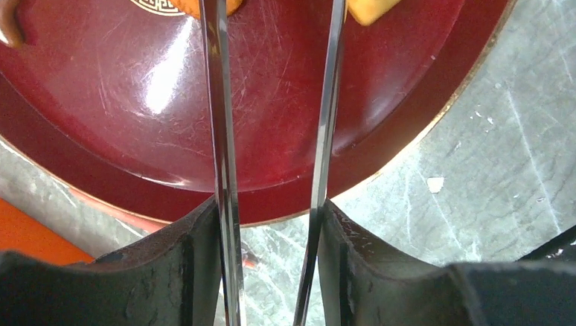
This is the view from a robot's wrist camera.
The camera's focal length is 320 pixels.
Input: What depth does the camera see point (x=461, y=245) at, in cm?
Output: 20 centimeters
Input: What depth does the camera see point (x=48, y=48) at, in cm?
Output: 19 centimeters
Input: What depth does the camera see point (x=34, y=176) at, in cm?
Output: 24 centimeters
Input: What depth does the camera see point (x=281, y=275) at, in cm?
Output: 24 centimeters
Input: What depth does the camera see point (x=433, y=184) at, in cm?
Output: 18 centimeters
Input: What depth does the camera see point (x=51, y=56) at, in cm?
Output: 19 centimeters
